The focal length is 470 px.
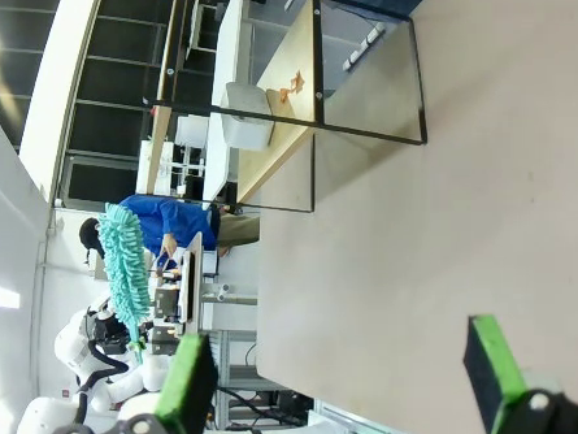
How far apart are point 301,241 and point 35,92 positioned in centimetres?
493.2

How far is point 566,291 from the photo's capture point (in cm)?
36.9

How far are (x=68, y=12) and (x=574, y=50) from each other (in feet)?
19.455

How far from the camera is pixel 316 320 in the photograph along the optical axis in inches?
35.62

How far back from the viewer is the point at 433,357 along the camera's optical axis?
1.798 ft

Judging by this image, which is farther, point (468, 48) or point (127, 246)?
point (127, 246)

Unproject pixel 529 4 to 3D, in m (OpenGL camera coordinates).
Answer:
(0.260, 0.225, -0.428)

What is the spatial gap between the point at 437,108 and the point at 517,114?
0.158m

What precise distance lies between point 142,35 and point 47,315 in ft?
11.433

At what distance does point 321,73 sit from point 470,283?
0.991 feet

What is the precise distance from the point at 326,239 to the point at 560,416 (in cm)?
81.8

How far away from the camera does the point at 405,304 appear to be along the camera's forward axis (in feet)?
2.045

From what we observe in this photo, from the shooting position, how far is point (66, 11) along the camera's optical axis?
16.269ft

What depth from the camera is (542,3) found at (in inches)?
16.12

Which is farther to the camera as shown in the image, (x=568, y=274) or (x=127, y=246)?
(x=127, y=246)

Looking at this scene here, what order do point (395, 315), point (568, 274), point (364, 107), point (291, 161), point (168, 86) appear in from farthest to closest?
point (291, 161) → point (364, 107) → point (395, 315) → point (168, 86) → point (568, 274)

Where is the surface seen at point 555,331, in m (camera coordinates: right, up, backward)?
(0.241, -0.105, -0.375)

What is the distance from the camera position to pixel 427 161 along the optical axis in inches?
23.90

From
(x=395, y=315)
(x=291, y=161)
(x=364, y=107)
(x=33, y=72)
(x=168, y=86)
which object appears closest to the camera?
(x=168, y=86)

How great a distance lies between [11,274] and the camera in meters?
3.810

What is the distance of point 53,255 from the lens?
4.771 metres

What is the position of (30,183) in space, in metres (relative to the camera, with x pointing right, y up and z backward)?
(-2.507, 0.311, -4.132)

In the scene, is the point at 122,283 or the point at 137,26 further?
the point at 137,26
